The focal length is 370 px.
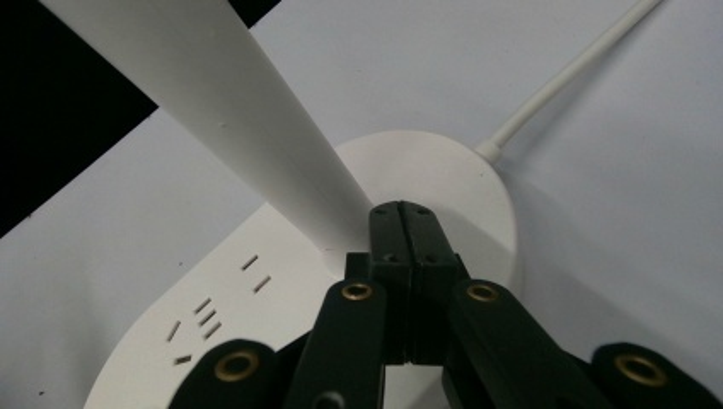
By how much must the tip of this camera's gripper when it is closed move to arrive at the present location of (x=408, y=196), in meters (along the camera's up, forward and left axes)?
(0.009, 0.019, -0.008)

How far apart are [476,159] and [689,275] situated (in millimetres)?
73

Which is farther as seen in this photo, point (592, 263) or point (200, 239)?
point (200, 239)

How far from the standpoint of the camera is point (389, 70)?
0.747 feet

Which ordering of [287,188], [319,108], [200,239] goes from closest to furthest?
[287,188]
[200,239]
[319,108]

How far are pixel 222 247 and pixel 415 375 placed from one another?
0.335 ft

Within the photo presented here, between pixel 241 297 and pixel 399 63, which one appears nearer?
pixel 241 297

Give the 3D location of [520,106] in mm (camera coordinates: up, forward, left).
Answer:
(43, 162, -70)

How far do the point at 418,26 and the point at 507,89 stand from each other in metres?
0.090

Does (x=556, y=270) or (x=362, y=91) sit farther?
(x=362, y=91)

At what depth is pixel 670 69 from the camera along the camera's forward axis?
15.3 cm

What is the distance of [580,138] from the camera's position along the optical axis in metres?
0.152

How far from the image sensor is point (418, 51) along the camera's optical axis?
0.740ft

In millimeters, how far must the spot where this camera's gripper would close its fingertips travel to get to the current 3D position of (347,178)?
22

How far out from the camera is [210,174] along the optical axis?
0.245m

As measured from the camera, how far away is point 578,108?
160mm

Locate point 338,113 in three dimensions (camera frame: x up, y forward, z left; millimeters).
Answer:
(55, 226, 14)

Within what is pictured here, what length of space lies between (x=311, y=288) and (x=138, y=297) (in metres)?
0.137

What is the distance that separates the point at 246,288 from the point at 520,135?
0.435 feet

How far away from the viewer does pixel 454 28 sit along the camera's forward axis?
0.734ft

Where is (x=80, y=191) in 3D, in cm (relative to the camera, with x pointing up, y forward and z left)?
(1.0, 30.6, 23.3)

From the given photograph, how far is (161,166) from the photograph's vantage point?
27.7cm

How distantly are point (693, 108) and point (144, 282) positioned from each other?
0.275 m

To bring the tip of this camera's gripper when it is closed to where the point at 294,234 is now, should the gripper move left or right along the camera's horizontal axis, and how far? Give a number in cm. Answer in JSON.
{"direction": "left", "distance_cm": 3.5}

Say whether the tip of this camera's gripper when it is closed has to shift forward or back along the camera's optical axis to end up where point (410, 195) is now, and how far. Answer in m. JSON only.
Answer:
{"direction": "forward", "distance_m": 0.019}

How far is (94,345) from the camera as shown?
0.202 metres

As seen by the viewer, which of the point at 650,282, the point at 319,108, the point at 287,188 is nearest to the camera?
the point at 287,188
